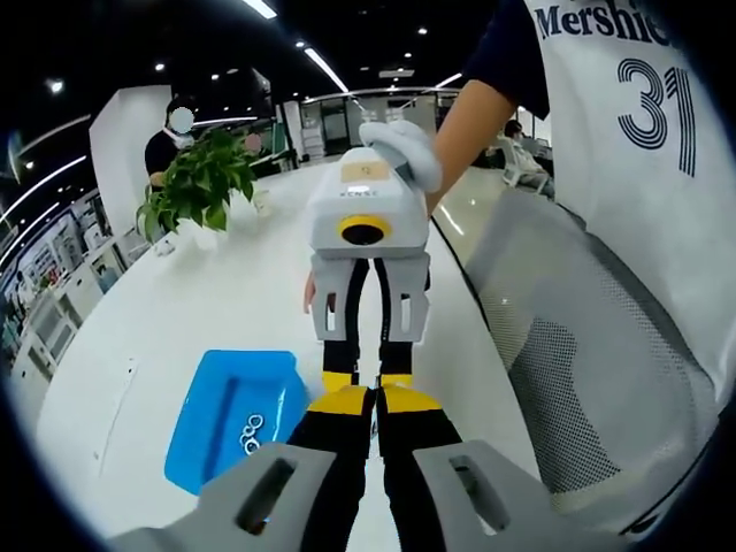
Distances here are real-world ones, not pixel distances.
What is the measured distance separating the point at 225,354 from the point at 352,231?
214mm

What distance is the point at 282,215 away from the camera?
0.731 metres

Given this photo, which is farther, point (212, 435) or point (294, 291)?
point (294, 291)

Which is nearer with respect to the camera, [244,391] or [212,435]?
[212,435]

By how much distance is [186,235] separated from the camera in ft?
2.553

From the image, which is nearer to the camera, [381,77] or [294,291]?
[294,291]

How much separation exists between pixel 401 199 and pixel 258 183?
1629 mm

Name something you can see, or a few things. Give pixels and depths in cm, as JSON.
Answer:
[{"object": "green plant", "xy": [198, 185], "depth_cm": 42.9}]

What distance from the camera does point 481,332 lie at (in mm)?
280

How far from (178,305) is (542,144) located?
527.5cm

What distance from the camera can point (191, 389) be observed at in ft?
0.602

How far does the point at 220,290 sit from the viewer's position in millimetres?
420

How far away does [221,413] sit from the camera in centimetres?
20.9

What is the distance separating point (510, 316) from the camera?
0.295 meters

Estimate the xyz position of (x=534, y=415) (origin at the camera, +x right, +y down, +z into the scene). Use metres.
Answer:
(0.181, 0.154, 0.195)

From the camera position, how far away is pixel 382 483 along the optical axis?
0.153 m

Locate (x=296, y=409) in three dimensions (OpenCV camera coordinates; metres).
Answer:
(-0.076, 0.131, 0.208)

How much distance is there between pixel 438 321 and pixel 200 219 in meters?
0.581
